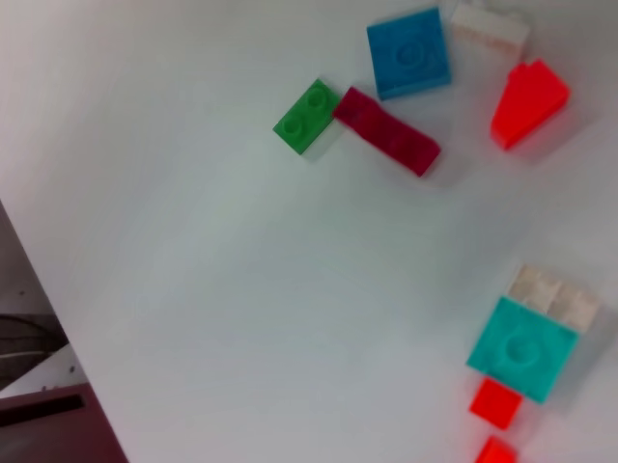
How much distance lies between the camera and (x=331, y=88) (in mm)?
273

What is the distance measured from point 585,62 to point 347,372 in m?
0.16

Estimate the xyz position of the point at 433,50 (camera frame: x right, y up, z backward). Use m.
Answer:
(0.051, 0.079, -0.252)

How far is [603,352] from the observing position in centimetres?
22.9

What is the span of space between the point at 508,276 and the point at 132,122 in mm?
197

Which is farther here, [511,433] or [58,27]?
[58,27]

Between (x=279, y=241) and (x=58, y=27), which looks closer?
(x=279, y=241)

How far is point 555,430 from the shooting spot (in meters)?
0.23

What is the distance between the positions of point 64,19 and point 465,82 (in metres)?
0.22

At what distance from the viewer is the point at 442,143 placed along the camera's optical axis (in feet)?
0.84

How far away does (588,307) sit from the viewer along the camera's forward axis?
0.744ft

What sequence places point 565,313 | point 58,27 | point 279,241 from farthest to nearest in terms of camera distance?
1. point 58,27
2. point 279,241
3. point 565,313

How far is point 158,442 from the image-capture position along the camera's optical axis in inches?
10.79

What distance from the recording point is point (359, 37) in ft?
0.89

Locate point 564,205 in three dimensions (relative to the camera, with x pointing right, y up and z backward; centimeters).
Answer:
(10.1, 1.2, -23.9)

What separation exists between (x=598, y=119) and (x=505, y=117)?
3.8 centimetres

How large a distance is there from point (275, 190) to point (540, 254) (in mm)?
119

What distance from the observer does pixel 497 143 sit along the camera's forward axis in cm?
24.7

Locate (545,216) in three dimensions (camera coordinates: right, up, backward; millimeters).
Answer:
(94, 8, -241)

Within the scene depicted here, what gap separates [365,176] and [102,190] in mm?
136

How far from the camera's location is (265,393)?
263 mm

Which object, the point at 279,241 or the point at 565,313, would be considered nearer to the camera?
the point at 565,313

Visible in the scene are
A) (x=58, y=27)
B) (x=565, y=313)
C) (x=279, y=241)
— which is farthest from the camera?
(x=58, y=27)
